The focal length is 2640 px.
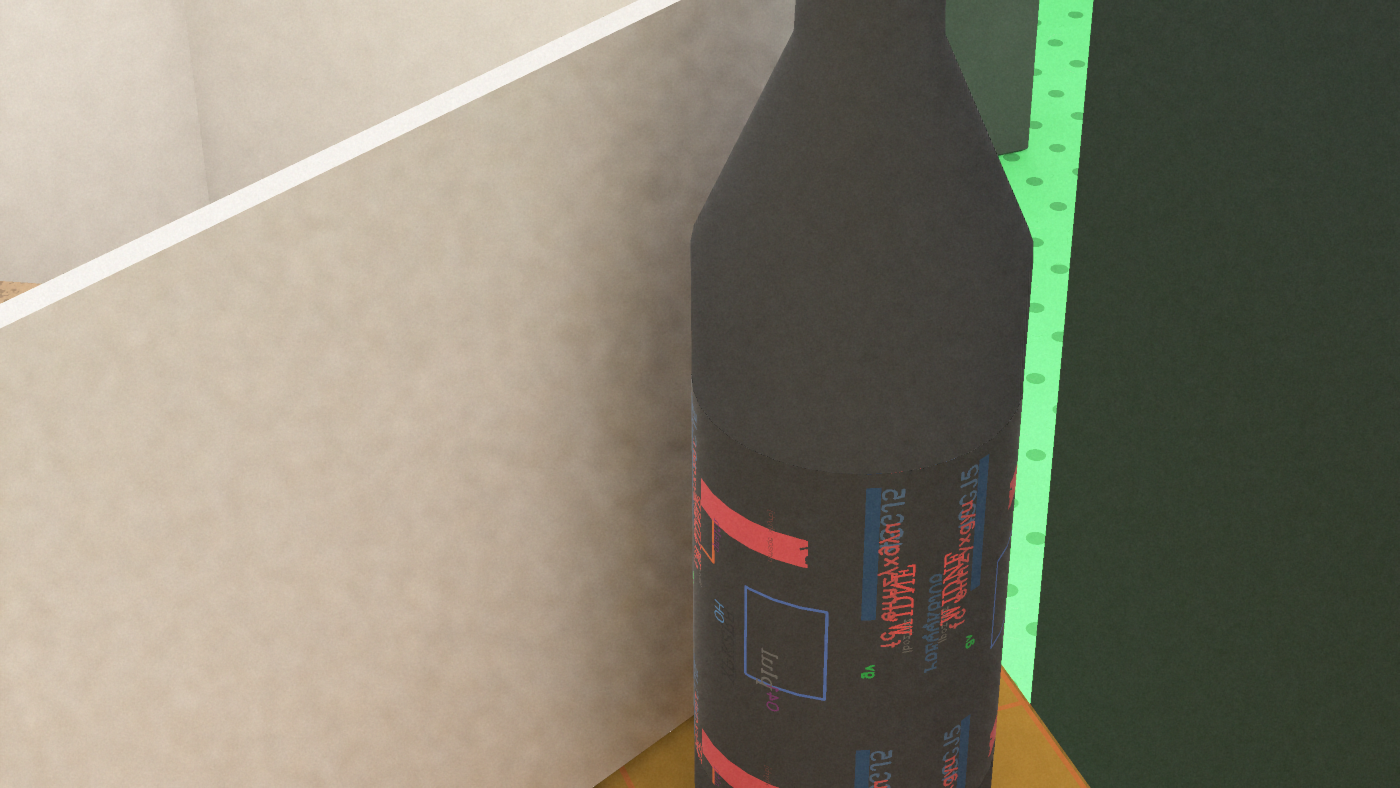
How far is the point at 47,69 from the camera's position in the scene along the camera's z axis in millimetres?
798

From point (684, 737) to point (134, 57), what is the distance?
0.279 meters

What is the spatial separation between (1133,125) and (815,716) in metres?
0.637

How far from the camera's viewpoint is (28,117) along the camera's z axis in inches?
31.48

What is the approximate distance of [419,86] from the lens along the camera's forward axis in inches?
29.81

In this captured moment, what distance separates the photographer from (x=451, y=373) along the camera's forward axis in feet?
1.955

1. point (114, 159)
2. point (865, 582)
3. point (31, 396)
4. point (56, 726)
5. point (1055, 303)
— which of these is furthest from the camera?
point (1055, 303)

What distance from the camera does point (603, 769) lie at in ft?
2.323

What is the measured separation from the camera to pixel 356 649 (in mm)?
610

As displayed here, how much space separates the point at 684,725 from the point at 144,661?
8.21 inches

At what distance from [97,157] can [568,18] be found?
0.202m

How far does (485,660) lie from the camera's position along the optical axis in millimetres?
649

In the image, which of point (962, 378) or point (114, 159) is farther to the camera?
point (114, 159)

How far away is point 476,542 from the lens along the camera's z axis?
62.7 cm

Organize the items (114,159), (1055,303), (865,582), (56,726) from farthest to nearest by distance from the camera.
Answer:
(1055,303) > (114,159) > (865,582) > (56,726)

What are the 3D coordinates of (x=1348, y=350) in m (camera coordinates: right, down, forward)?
(0.262, -0.018, 1.064)

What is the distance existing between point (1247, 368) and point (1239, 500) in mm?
67

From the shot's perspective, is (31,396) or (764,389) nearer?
(31,396)

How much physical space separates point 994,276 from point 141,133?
367 mm

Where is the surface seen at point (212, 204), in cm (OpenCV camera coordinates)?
(-9.8, -3.8, 53.0)

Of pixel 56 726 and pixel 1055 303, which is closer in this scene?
pixel 56 726

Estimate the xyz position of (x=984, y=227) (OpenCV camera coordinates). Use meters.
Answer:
(0.060, -0.035, 0.560)

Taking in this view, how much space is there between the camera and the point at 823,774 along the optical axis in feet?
2.055
